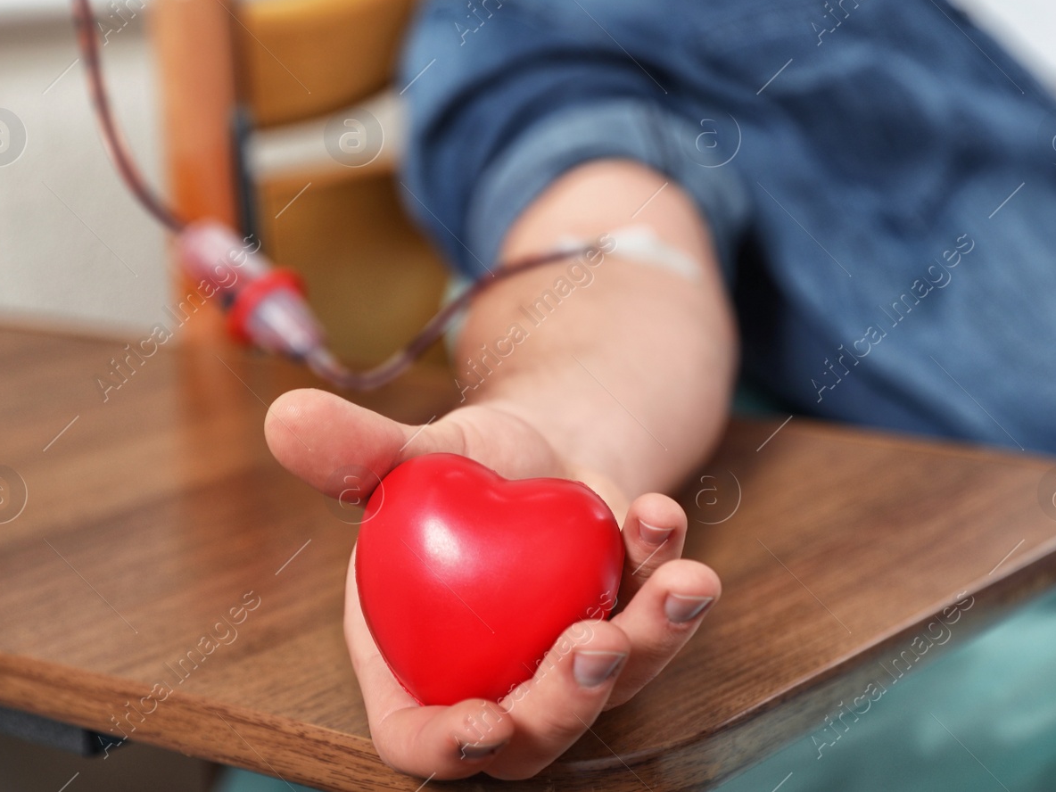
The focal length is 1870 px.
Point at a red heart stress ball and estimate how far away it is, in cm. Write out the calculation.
Pixel: (480, 574)
Opposite edges: (366, 608), (620, 532)
Size in the image = sqrt((620 - 366)^2 + (608 - 532)^2) = 265 px
Real size: about 7.0 cm
Depth = focal length * real size / size in the image = 1870 * 7.0 / 265 = 49.4 cm
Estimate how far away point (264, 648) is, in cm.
55.6
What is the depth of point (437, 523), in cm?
49.2
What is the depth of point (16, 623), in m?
0.571
